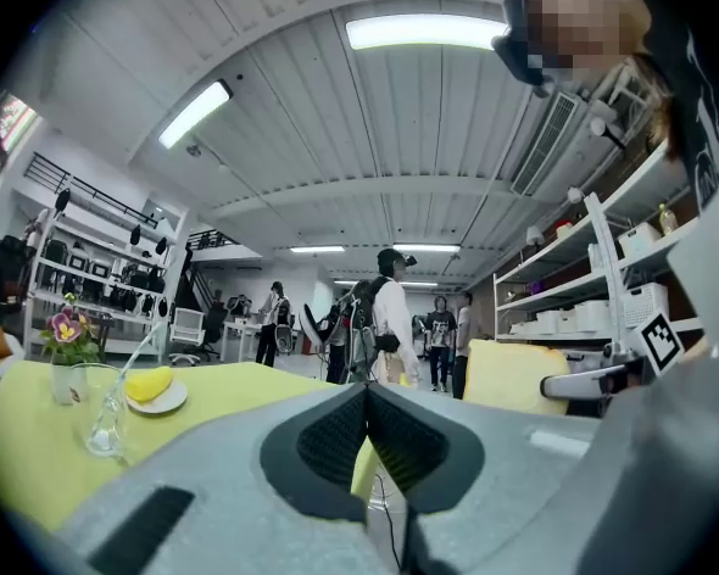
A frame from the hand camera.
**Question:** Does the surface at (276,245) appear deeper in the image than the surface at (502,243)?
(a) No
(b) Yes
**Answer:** (b)

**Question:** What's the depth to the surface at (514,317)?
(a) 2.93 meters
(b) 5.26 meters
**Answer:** (a)

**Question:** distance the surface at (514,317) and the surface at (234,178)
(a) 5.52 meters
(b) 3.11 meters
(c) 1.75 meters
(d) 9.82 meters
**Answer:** (a)

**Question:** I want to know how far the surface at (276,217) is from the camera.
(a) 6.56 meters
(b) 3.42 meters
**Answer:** (b)

